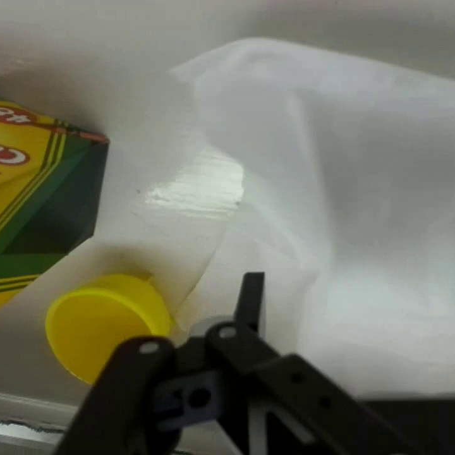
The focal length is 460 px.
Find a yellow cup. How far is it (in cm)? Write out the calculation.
Pixel: (103, 316)
Endpoints: (54, 353), (157, 289)
Size in pixels = sqrt((157 - 54)^2 + (353 - 289)^2) = 121 px
Physical size ≈ 6.0 cm
Distance from the camera = focal length * physical size / size in pixels = 460 * 6.0 / 121 = 22.8 cm
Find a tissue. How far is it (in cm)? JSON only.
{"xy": [406, 189], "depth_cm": 20.5}
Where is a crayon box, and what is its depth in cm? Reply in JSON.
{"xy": [41, 195], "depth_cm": 18.1}
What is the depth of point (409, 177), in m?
0.203
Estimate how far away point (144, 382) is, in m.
0.098
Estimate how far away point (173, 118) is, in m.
0.210
